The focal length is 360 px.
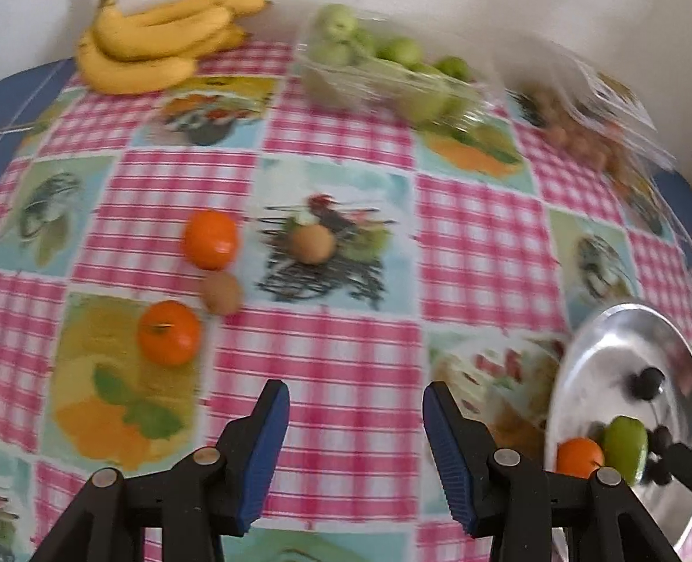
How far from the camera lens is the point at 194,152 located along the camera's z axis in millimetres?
257

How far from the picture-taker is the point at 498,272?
248 millimetres

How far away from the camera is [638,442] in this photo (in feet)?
0.544

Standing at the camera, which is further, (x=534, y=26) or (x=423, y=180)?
(x=534, y=26)

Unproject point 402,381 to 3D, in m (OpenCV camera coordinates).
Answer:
(0.034, 0.060, 0.205)

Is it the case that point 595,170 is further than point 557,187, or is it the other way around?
point 595,170

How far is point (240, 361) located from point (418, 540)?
150 mm

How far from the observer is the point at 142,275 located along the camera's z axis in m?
0.211

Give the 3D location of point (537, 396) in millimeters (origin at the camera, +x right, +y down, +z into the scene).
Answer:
(132, 79, 211)

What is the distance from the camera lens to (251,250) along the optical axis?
9.04 inches

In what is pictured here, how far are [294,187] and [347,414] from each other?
0.162 meters

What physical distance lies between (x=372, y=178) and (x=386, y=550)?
0.837 ft

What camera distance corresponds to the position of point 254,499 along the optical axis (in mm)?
68

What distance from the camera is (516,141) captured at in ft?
1.067

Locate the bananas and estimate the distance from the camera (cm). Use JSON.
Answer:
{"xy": [154, 39], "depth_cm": 25.0}

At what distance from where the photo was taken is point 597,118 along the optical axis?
25.9cm

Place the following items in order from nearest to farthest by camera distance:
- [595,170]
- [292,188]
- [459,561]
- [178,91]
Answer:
[459,561] < [292,188] < [178,91] < [595,170]

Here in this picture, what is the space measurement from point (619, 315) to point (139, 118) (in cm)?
44.9
